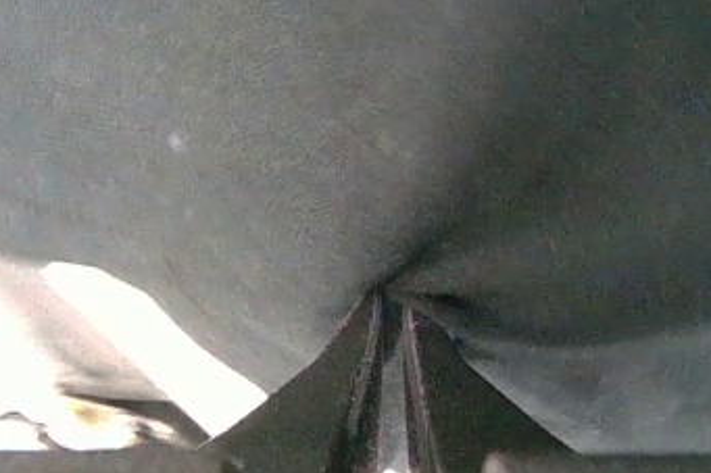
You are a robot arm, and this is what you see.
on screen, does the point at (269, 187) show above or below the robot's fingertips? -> Above
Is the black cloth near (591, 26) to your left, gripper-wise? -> Nope
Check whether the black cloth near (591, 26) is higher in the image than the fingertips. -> Yep
